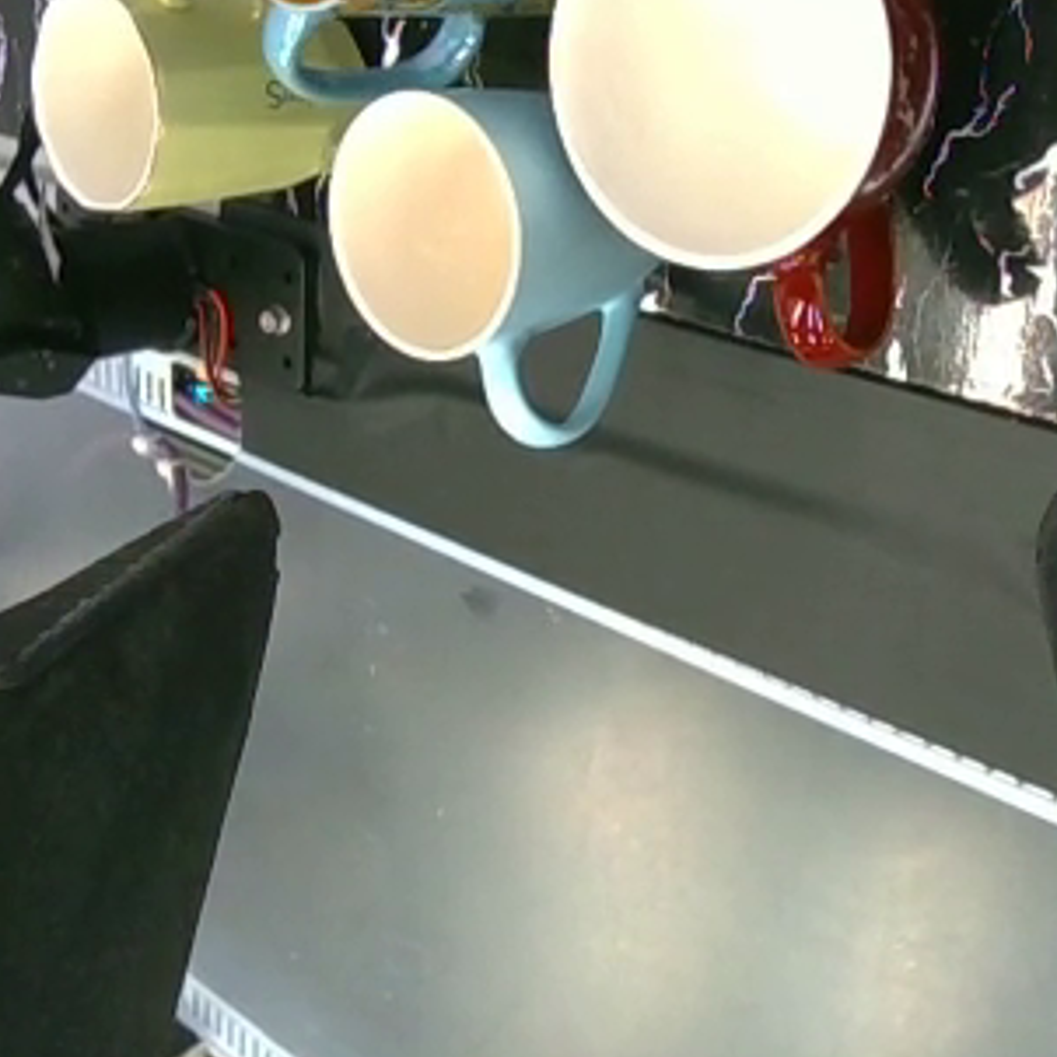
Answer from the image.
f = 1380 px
The longest side of the light-blue mug @ 470,246 is approximately 0.123 meters.
